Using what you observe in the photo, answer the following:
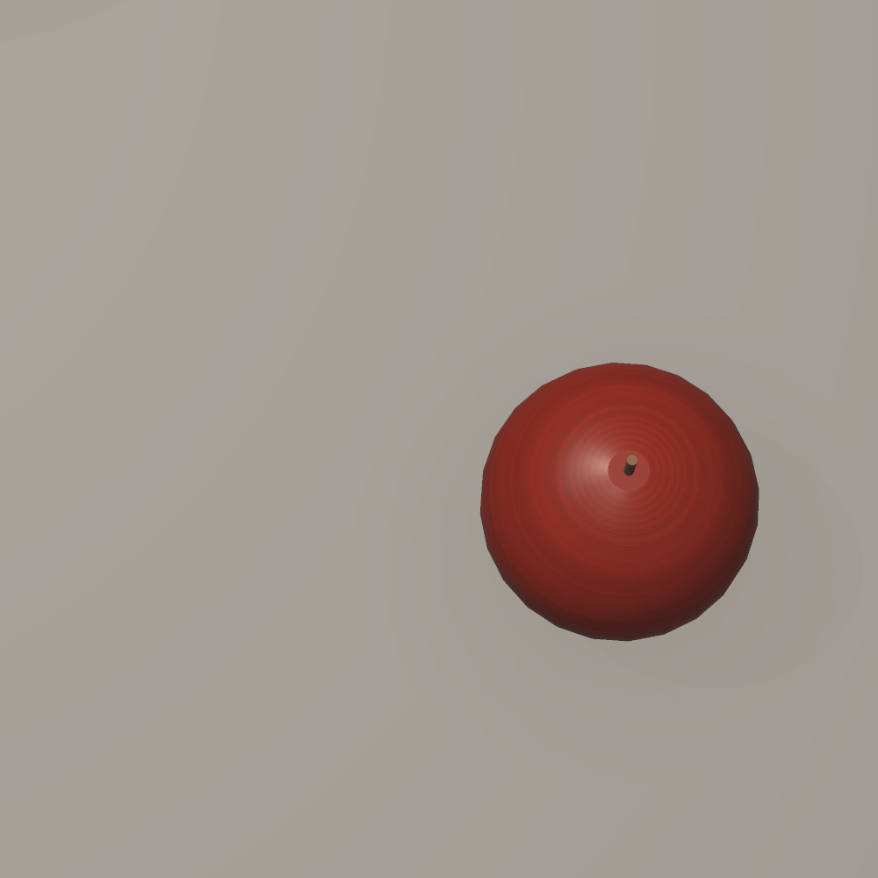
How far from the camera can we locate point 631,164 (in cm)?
72.1

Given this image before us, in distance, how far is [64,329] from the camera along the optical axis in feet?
2.322

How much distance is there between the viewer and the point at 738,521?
0.644 meters

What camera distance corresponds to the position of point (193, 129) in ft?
2.371

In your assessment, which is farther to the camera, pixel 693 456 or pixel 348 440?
pixel 348 440

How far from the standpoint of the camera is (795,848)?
2.214 feet

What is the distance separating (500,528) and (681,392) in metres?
0.056

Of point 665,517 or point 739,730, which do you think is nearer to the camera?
point 665,517

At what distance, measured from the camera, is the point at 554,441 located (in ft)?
2.099

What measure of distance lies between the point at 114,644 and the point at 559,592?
0.122 meters

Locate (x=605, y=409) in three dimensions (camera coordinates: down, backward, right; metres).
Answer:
(-0.007, -0.640, 0.040)

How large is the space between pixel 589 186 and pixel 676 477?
0.116 m

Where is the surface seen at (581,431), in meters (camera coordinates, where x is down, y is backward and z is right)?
(-0.002, -0.638, 0.034)

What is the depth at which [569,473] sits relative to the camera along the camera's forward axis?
0.635 metres

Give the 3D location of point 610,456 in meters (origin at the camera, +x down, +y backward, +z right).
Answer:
(0.004, -0.634, 0.041)

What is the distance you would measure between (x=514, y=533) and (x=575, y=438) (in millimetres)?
28

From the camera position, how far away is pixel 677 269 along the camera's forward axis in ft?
2.341

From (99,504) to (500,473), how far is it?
114 millimetres

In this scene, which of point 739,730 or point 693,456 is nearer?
point 693,456

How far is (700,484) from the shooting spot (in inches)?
25.05
